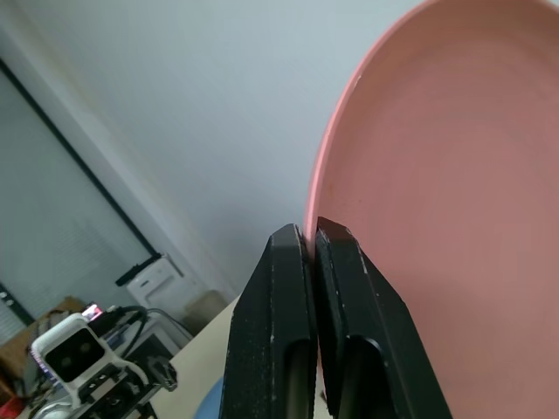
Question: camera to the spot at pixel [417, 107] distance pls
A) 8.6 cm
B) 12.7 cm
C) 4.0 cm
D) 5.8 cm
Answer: B

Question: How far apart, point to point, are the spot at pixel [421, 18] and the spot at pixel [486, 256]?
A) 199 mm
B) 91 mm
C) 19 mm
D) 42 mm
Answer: B

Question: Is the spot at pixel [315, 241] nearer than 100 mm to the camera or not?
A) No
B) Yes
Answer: B

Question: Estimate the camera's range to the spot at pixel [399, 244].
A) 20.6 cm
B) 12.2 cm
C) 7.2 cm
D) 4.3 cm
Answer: B

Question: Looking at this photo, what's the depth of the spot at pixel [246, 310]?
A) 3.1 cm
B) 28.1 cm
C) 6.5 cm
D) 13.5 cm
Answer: C

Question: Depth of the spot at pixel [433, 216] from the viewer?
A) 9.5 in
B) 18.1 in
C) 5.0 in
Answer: C

